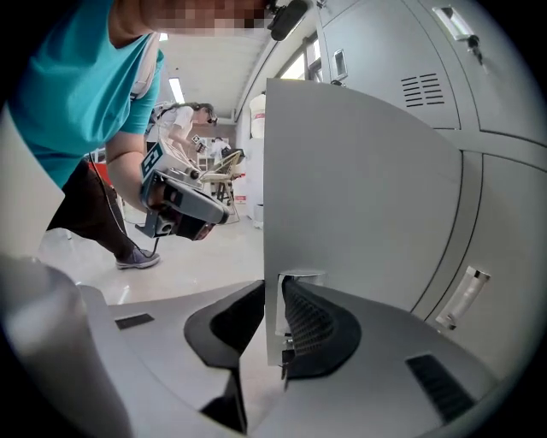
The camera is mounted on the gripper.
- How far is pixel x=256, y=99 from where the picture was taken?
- 105.7 cm
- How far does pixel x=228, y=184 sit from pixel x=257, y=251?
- 109.4 cm
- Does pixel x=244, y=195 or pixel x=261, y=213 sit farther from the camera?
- pixel x=244, y=195
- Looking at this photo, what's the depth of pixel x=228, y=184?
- 154.1 cm
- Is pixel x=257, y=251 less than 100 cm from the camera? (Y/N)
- Y
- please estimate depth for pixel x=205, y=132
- 343.8 cm
